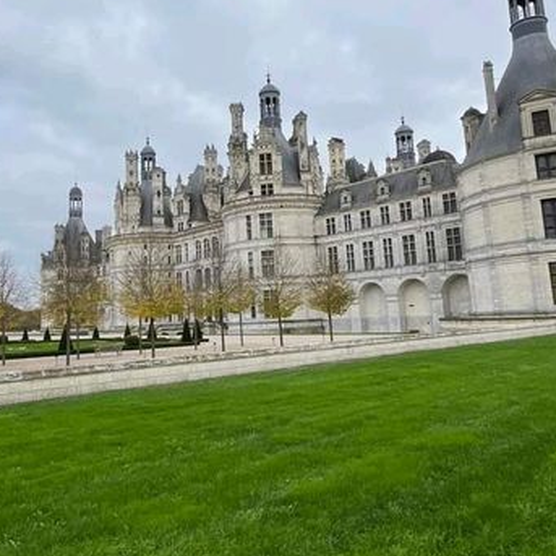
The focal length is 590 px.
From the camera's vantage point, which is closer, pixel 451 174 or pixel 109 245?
pixel 451 174

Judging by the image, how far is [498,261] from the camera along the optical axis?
131ft

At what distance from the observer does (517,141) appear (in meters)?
39.1

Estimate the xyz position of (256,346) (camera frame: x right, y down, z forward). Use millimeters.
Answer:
(-1498, 4336, 38678)

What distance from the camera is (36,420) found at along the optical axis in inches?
455

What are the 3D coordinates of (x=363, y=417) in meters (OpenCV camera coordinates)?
(1.37, 2.27, 10.09)

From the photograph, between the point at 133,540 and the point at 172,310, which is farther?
the point at 172,310

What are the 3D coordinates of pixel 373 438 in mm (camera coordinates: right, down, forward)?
(1280, 2186, 8469)

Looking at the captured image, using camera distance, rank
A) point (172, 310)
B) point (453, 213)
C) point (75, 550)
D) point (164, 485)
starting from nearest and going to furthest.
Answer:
point (75, 550) < point (164, 485) < point (172, 310) < point (453, 213)

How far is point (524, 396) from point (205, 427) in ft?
19.2

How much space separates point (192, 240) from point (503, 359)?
52670 mm

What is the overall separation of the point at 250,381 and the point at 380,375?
369 cm

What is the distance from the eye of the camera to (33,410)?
13.3m

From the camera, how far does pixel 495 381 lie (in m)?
13.5

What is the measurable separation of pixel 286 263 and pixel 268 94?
2055cm

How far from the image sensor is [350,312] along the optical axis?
55.6 metres

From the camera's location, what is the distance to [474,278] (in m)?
41.9

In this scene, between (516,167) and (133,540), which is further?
(516,167)

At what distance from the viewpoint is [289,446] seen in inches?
327

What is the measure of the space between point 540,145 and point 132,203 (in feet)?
154

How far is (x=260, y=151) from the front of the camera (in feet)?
187

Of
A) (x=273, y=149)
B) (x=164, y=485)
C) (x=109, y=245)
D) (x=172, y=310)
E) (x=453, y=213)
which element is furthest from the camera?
(x=109, y=245)

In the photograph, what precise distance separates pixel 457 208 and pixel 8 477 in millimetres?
44434
